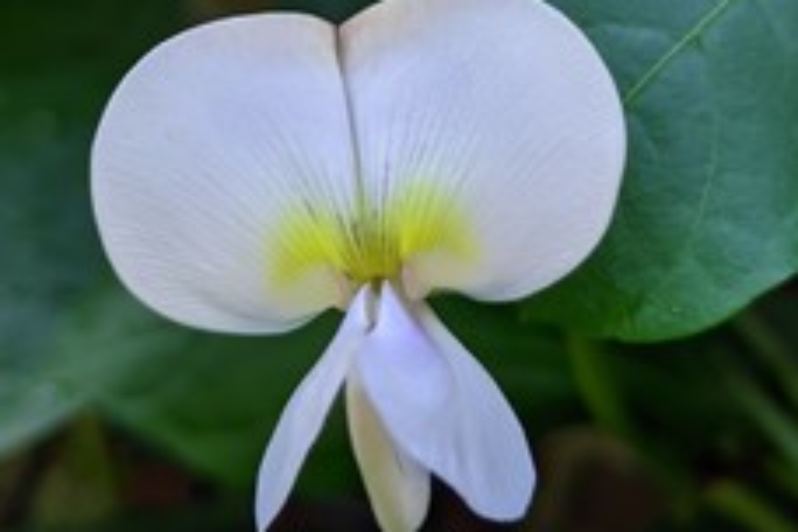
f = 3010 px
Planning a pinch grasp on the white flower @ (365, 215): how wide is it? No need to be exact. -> Approx. 30 mm
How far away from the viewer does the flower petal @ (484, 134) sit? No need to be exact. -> Approx. 157 mm
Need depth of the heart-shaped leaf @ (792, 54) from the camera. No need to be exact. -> Approx. 169 mm
